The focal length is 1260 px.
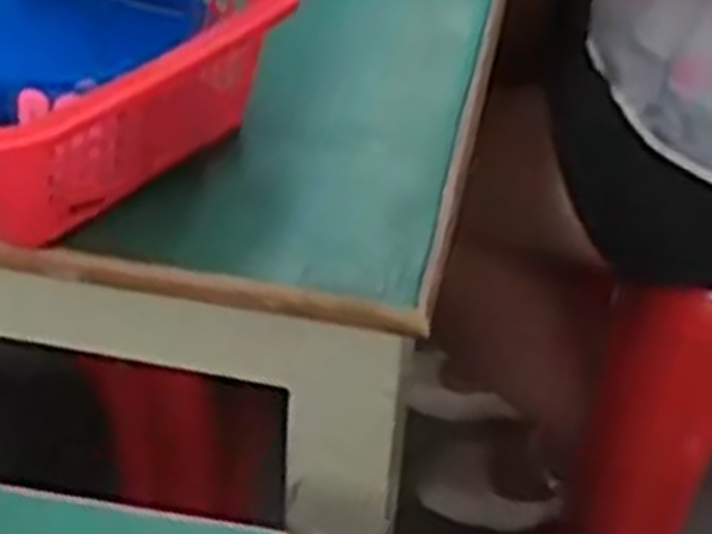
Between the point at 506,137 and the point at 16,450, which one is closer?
the point at 506,137

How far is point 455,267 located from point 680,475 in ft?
0.759

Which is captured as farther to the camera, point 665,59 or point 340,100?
point 665,59

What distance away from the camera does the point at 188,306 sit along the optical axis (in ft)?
1.441

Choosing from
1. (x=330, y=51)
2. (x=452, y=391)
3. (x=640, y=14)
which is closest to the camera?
(x=330, y=51)

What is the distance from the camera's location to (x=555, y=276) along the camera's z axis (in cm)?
88.4

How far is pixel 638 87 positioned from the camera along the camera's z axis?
80.3 cm

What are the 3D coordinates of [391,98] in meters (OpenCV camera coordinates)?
(0.015, -0.071, 0.523)

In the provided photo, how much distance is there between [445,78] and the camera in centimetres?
52.8

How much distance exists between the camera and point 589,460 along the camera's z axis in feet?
3.149

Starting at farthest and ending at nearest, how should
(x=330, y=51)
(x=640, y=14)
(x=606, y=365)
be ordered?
(x=606, y=365), (x=640, y=14), (x=330, y=51)

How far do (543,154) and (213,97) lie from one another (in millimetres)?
378

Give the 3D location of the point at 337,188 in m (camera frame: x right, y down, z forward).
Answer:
(-0.007, -0.031, 0.490)

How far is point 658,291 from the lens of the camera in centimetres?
85.2

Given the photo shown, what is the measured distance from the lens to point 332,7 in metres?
0.590

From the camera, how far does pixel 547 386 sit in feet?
3.150

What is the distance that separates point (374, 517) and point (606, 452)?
19.17 inches

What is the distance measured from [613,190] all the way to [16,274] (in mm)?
476

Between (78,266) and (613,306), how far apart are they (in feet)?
1.746

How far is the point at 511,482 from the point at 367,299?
2.139 feet

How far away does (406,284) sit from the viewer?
1.402ft

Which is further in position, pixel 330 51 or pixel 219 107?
pixel 330 51

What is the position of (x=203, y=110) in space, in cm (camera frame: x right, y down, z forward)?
(-5.8, -6.0, 47.7)
